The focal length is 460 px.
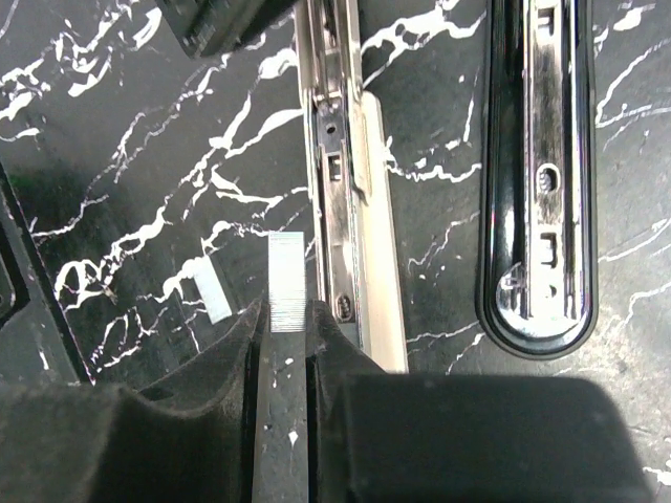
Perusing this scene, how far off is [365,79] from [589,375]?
15.3cm

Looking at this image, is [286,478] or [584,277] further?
[286,478]

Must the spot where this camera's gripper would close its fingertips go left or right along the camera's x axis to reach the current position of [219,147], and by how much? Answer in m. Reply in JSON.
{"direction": "left", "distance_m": 0.044}

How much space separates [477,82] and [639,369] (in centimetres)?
12.6

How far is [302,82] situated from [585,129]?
108mm

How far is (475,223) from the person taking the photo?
189 millimetres

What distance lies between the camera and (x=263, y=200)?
0.22 meters

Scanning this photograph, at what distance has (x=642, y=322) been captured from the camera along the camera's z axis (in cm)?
16.9

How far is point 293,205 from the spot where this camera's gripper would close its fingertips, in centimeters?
7.8

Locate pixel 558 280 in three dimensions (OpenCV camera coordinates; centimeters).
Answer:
(7.3, 0.9, 15.2)

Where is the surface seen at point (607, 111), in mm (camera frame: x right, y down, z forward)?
(103, -53, 177)

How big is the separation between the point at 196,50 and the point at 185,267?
135 millimetres

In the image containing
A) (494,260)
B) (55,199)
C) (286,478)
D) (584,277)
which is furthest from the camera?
(55,199)

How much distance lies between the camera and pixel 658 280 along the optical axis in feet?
0.55

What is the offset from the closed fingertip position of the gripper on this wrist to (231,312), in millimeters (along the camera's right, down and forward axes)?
(-34, 10, 65)

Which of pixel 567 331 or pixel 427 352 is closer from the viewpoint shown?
pixel 567 331

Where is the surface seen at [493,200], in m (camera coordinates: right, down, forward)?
(0.061, -0.020, 0.180)

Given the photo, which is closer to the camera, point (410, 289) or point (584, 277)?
point (584, 277)

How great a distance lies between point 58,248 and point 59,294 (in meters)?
0.03

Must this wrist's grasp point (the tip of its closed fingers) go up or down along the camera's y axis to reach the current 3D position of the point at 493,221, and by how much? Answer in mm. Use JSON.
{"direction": "up", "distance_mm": 31}

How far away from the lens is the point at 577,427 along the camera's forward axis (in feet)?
0.11

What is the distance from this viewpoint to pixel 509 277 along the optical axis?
174 mm

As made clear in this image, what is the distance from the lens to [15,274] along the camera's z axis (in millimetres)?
271

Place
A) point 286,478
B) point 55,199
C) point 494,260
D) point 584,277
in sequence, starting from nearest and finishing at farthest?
point 584,277 < point 494,260 < point 286,478 < point 55,199

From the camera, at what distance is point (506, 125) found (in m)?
0.18

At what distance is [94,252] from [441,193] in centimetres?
19.3

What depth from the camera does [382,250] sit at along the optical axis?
0.19 meters
